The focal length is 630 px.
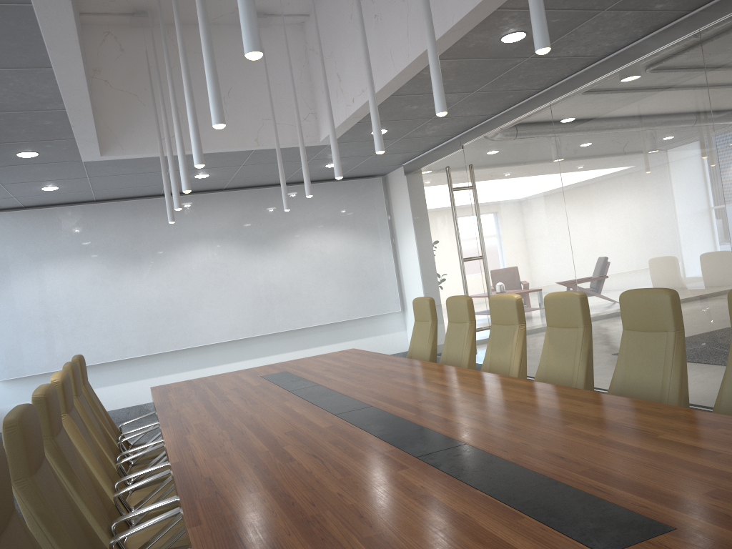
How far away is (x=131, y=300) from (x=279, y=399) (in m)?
5.99

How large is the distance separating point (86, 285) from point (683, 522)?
9510 millimetres

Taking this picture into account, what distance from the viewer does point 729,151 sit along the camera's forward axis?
5169mm

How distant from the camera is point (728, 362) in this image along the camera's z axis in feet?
11.0

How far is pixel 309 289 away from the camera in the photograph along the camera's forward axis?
1101 centimetres

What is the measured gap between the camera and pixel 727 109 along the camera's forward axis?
514cm

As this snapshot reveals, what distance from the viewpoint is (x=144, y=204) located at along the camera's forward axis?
33.2 feet

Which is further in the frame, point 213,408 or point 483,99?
point 483,99

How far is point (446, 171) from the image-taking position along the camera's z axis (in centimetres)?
916

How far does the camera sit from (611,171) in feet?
21.0

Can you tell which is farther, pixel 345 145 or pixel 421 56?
pixel 345 145

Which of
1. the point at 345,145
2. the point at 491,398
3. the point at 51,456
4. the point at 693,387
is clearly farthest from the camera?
the point at 345,145

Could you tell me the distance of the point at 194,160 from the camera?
4258mm

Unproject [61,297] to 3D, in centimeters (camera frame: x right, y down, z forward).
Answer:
(-464, 35, 964)

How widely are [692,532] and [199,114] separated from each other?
6975 mm

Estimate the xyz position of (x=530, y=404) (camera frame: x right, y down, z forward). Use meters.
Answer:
(0.91, 0.72, 3.52)

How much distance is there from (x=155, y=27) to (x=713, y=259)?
6429mm

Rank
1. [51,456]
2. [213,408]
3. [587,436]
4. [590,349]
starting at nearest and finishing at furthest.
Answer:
[587,436] < [51,456] < [590,349] < [213,408]

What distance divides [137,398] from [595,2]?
861 cm

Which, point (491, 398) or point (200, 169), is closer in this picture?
point (491, 398)

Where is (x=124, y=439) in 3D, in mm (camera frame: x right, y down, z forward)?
(-2011, 1375, 5269)

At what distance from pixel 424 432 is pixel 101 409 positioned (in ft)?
12.2

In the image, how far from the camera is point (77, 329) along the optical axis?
970cm
